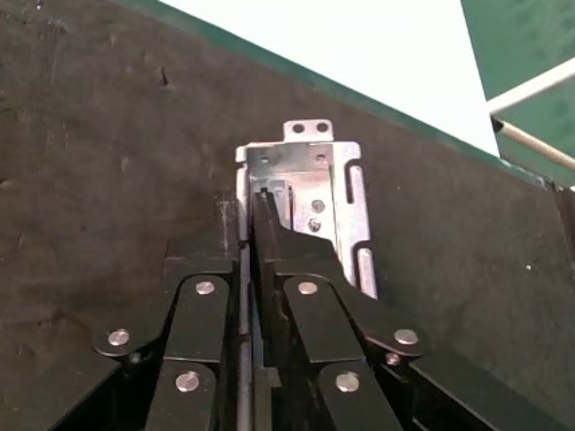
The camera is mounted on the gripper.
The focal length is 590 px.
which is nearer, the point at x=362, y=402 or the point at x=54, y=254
The point at x=362, y=402
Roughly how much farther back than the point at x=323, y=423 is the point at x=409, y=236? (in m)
0.147 m
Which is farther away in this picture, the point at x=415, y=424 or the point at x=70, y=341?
The point at x=70, y=341
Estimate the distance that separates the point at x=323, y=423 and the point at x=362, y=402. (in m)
0.007 m
